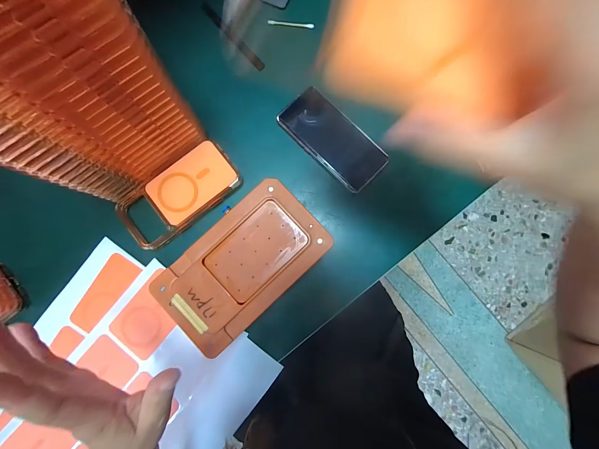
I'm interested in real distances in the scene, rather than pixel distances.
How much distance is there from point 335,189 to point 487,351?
1.199 metres

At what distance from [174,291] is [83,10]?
0.834ft

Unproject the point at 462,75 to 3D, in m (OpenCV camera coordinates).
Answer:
(0.082, -0.075, 0.133)

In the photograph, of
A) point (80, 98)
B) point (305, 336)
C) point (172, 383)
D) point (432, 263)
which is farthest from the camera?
point (432, 263)

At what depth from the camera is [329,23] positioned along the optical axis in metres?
0.122

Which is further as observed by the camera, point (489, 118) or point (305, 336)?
point (305, 336)

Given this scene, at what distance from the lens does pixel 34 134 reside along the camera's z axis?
0.219 meters

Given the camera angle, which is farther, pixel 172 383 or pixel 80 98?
pixel 80 98

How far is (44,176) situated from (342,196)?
333 millimetres

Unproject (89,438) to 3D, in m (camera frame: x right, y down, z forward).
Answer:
(-0.139, 0.142, 0.176)

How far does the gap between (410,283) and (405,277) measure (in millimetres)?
34

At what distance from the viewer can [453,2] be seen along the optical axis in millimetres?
122

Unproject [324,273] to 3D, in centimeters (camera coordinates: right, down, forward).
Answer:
(3.6, 7.0, 37.9)

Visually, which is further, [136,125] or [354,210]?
[354,210]

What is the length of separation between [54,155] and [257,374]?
33.6 centimetres

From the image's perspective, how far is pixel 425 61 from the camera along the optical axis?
0.435 ft

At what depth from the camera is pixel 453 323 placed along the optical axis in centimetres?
111.9

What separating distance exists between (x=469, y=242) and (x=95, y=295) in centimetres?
127.5

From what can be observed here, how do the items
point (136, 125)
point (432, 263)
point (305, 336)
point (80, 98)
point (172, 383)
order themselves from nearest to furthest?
point (172, 383)
point (80, 98)
point (136, 125)
point (305, 336)
point (432, 263)

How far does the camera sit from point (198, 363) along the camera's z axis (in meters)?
0.358

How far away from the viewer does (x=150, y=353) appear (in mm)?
355

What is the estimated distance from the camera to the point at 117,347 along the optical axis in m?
0.357

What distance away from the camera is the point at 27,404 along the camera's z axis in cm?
14.1
